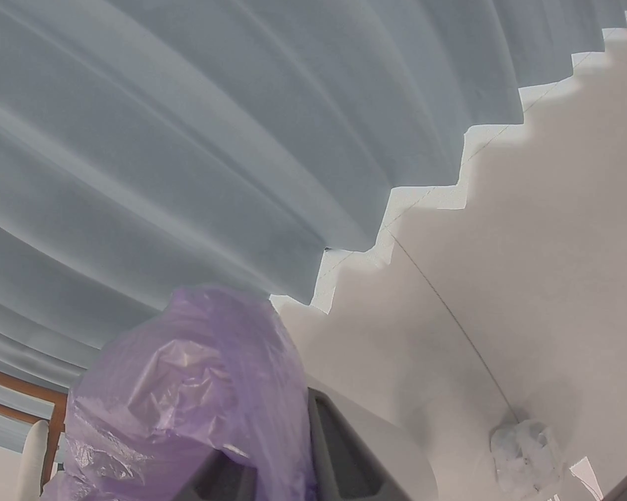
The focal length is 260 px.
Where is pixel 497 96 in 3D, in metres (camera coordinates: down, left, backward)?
(-0.301, -0.359, -0.403)

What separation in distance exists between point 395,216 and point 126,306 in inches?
25.21

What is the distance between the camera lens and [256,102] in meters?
0.300

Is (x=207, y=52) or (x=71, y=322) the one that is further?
(x=71, y=322)

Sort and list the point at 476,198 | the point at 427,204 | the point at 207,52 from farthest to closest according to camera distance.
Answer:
the point at 427,204
the point at 476,198
the point at 207,52

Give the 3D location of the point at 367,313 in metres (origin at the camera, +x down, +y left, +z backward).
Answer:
(0.116, -0.103, -0.470)

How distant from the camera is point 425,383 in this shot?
0.343 m

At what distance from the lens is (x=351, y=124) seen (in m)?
0.422

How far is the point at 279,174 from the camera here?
373 millimetres

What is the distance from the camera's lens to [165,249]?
1.503 ft

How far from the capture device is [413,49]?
0.301 metres

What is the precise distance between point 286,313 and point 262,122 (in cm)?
43.6

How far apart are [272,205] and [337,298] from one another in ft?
0.760

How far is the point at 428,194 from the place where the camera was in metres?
0.515

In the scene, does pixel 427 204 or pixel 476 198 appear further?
pixel 427 204

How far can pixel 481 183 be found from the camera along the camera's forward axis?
0.445 meters

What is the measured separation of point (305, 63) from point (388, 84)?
0.126 metres

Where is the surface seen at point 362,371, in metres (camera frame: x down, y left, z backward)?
(0.208, -0.087, -0.415)

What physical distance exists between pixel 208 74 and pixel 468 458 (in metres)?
0.575

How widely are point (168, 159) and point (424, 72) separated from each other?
15.74 inches

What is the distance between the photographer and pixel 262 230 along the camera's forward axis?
1.467 feet

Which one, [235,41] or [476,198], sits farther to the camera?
[476,198]

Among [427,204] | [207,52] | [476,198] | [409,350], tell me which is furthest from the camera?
[427,204]
